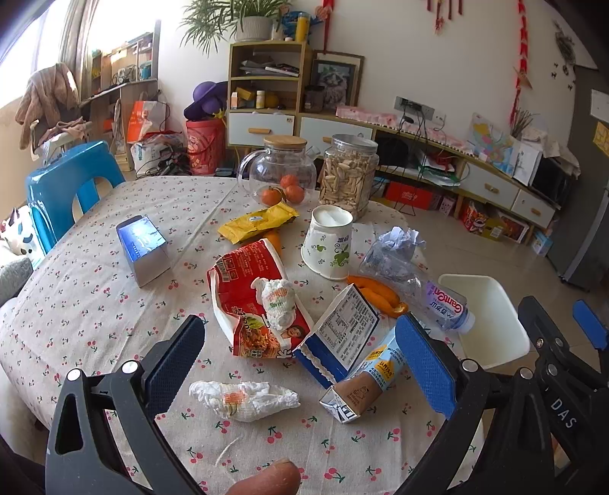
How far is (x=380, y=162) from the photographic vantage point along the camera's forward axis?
3.687ft

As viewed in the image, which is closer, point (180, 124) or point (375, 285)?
point (375, 285)

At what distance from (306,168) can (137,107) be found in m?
1.597

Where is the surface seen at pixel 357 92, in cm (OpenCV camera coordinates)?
(34.3, -94.6, 112.6)

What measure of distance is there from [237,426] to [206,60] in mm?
1796

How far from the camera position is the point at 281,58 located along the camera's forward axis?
1.039 m

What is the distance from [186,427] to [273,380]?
10.0 centimetres

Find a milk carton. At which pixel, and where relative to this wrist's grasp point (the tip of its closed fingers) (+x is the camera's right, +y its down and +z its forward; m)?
(365, 385), offset (0.051, 0.069, 0.026)

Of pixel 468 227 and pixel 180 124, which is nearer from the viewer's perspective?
pixel 468 227

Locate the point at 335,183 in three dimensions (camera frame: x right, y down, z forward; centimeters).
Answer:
(6.5, -12.3, 40.9)

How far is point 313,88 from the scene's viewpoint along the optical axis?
1.038 m

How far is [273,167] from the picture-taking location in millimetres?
416

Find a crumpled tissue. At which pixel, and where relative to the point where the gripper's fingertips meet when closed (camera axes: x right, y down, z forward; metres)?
(244,396), offset (-0.046, 0.084, 0.032)

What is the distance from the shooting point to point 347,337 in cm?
21.9

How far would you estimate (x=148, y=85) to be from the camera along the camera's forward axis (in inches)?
46.61

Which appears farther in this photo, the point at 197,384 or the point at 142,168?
the point at 142,168

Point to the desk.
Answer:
(95, 289)

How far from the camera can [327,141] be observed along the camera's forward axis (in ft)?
3.597

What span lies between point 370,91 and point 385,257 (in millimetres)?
1309

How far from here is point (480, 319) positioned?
45.7cm
